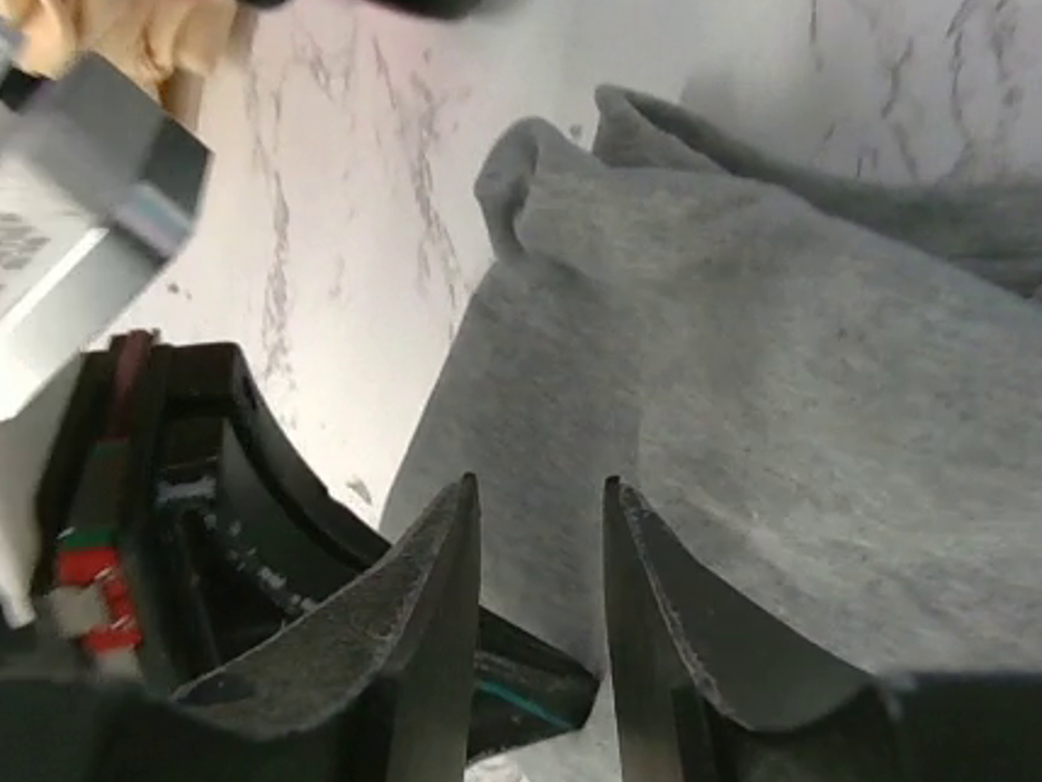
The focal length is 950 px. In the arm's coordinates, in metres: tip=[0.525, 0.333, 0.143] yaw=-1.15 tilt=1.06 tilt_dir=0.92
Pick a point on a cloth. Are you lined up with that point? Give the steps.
Cloth: at (931, 414)
Spot straight below the gripper: (809, 463)
Error right in the picture ≈ 0.029 m
Error up in the picture ≈ 0.012 m
Picture right, in the arm's axes = (cos(yaw), sin(yaw)) = (cos(-1.15), sin(-1.15)) = (0.408, -0.913)
Picture up, in the arm's axes = (-sin(yaw), cos(yaw)) = (0.913, 0.408)
Move = error right * picture right + error up * picture up = 0.029 * (0.408, -0.913) + 0.012 * (0.913, 0.408) = (0.023, -0.022) m
New position = tip + move = (0.525, 0.333) + (0.023, -0.022) = (0.548, 0.311) m
Length of the move = sqrt(0.023^2 + (-0.022)^2) = 0.032 m
Lined up (within 0.02 m)? 0.032 >= 0.02, so no
